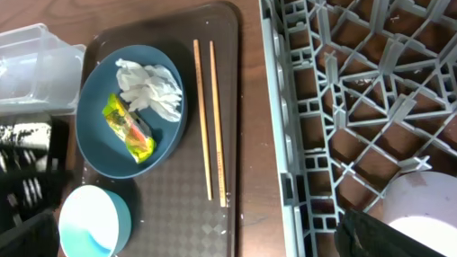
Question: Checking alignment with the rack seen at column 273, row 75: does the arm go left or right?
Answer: right

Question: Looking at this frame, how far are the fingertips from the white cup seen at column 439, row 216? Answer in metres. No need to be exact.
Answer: 0.21

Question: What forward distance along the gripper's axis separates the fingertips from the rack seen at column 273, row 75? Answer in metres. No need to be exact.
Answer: 0.21

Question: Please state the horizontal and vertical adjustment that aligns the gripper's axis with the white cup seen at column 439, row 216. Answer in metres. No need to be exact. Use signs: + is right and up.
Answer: 0.17, -0.07

